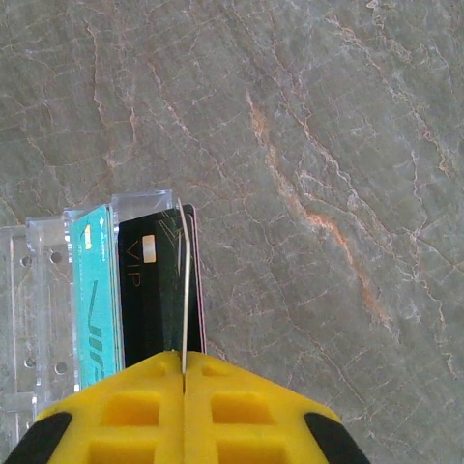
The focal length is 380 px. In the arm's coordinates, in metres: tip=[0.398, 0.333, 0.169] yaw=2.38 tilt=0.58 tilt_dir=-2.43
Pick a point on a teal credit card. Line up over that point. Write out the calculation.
Teal credit card: at (91, 232)
Spot straight below the gripper: (179, 340)
Error right in the image ≈ -0.037 m
Error up in the image ≈ 0.042 m
Image right, in the arm's axes = (cos(yaw), sin(yaw)) = (cos(2.38), sin(2.38)) = (-0.724, 0.690)
Image up, in the arm's axes = (-sin(yaw), cos(yaw)) = (-0.690, -0.724)
Move = error right * image right + error up * image up = -0.037 * (-0.724, 0.690) + 0.042 * (-0.690, -0.724) = (-0.002, -0.056) m
Target = tip + move = (0.398, 0.333) + (-0.002, -0.056) = (0.396, 0.277) m
Length of the move = sqrt((-0.002)^2 + (-0.056)^2) = 0.056 m
Lined up before the move (within 0.02 m)? 0.056 >= 0.02, so no
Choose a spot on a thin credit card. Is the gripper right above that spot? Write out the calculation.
Thin credit card: at (151, 241)
Spot straight below the gripper: (179, 340)
Error right in the image ≈ -0.010 m
Error up in the image ≈ 0.037 m
Image right, in the arm's axes = (cos(yaw), sin(yaw)) = (cos(2.38), sin(2.38)) = (-0.724, 0.690)
Image up, in the arm's axes = (-sin(yaw), cos(yaw)) = (-0.690, -0.724)
Move = error right * image right + error up * image up = -0.010 * (-0.724, 0.690) + 0.037 * (-0.690, -0.724) = (-0.018, -0.034) m
Target = tip + move = (0.398, 0.333) + (-0.018, -0.034) = (0.380, 0.299) m
Length of the move = sqrt((-0.018)^2 + (-0.034)^2) = 0.038 m
Lined up (within 0.02 m)? 0.038 >= 0.02, so no
